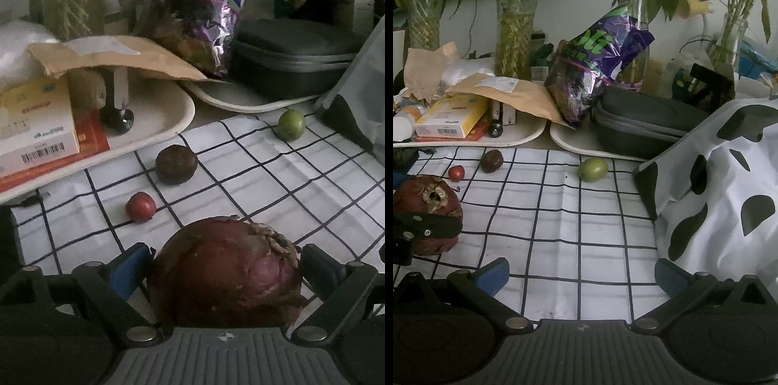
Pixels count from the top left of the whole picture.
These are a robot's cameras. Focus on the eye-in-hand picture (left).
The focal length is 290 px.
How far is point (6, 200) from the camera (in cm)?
17.9
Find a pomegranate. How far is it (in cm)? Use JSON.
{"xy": [228, 272], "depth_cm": 11.2}
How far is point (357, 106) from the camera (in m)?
0.30
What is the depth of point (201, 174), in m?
0.24
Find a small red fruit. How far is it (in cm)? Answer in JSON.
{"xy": [140, 206], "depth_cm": 19.7}
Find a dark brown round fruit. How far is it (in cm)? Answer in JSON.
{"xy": [176, 164], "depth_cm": 22.6}
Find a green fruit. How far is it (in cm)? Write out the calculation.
Location: (291, 124)
Opposite edges: (279, 117), (302, 134)
Span in the image = sqrt((302 - 279)^2 + (134 - 117)^2) = 29 px
Actual span ≈ 2.9 cm
Depth = focal length * actual span / span in the image = 290 * 2.9 / 29 = 29.0 cm
